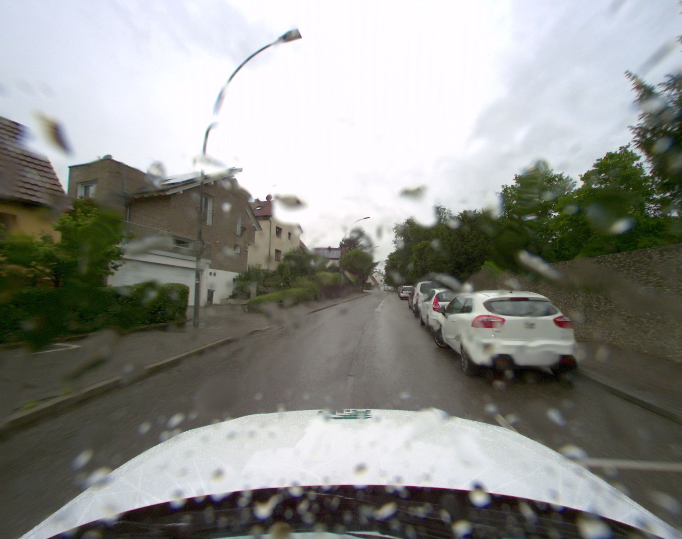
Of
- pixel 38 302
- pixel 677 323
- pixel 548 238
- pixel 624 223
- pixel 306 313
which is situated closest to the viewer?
pixel 677 323

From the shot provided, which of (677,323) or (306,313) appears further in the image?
(306,313)

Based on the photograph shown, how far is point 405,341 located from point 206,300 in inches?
555

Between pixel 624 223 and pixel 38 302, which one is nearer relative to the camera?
pixel 38 302

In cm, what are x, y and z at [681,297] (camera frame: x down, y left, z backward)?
(52, -626, -609)

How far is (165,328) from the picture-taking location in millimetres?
11587

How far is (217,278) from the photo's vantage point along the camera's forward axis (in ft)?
82.4

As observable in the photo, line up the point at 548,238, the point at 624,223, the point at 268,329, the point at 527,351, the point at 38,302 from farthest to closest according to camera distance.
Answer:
the point at 548,238
the point at 624,223
the point at 268,329
the point at 38,302
the point at 527,351

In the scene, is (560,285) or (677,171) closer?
(677,171)

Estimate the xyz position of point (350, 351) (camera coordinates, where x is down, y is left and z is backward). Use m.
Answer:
(1.94, -0.23, -7.83)

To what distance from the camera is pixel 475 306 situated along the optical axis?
5.80 metres

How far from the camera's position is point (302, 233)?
156 ft

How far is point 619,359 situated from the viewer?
252 inches

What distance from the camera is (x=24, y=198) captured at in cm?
1086

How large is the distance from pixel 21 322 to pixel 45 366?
3.62 metres

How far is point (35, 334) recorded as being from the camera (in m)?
8.39

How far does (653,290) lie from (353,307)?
61.0 feet

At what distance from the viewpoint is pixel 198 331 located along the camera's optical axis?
32.9ft

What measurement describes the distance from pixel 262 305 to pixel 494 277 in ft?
41.3

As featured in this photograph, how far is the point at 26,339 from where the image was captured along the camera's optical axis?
814 cm

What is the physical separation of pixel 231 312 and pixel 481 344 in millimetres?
14792

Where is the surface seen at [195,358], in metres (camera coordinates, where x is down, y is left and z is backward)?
(1.96, 3.22, -7.20)

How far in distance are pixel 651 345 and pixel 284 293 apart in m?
18.7
